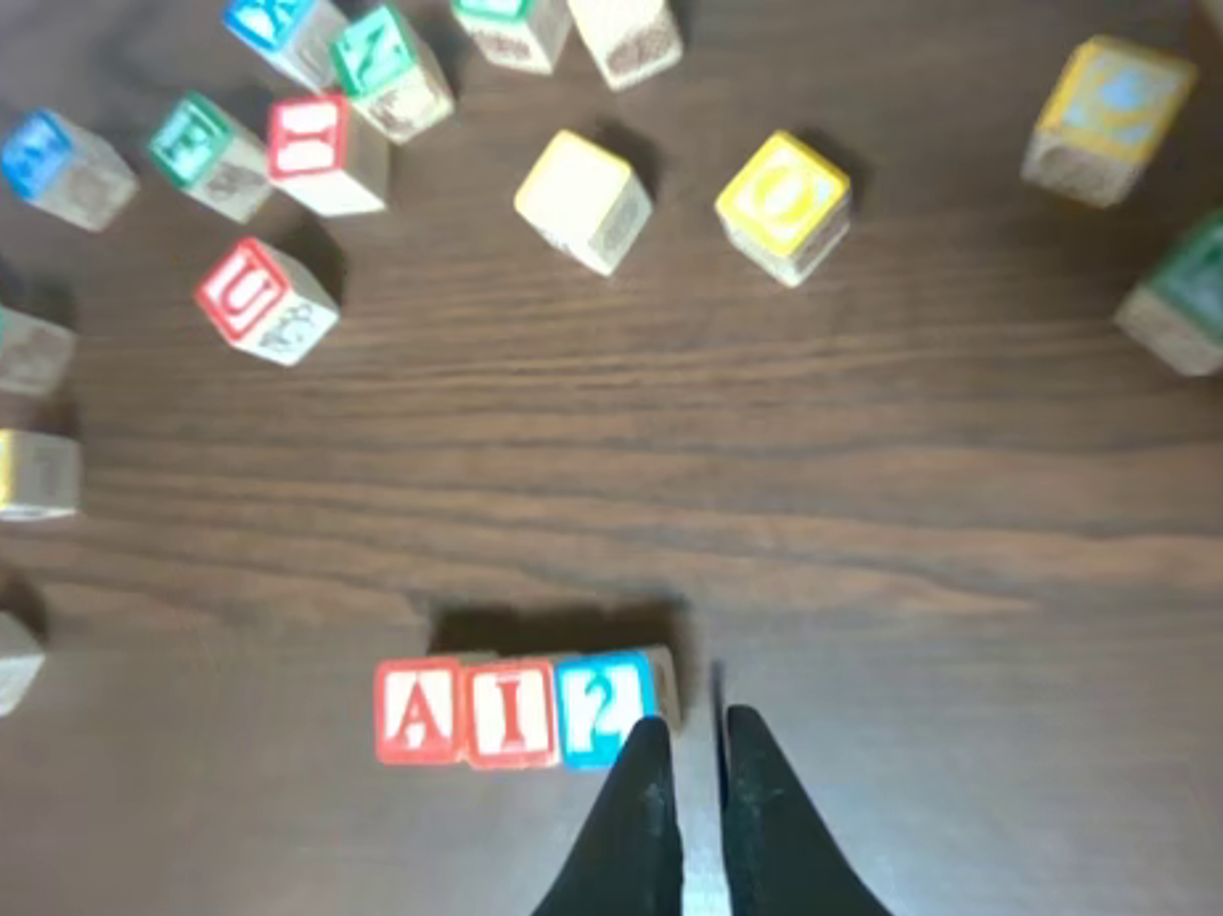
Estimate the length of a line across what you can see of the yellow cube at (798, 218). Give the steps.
Actual size: about 3.7 cm
Edges: (743, 171), (832, 246)
Size in pixels = sqrt((832 - 743)^2 + (246 - 171)^2) = 116 px
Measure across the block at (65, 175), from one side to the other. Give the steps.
Actual size: about 3.5 cm
Edges: (47, 210), (88, 132)
Size in pixels = sqrt((88 - 47)^2 + (210 - 132)^2) = 88 px
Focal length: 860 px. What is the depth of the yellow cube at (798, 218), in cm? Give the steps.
Depth = focal length * actual size / size in pixels = 860 * 3.7 / 116 = 27.4 cm
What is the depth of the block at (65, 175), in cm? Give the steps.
Depth = focal length * actual size / size in pixels = 860 * 3.5 / 88 = 34.2 cm
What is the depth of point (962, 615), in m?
0.26
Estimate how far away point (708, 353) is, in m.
0.29
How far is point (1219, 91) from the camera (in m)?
0.26
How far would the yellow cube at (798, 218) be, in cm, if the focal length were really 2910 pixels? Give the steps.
Depth = focal length * actual size / size in pixels = 2910 * 3.7 / 116 = 92.8 cm
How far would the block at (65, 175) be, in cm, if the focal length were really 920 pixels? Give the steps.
Depth = focal length * actual size / size in pixels = 920 * 3.5 / 88 = 36.6 cm
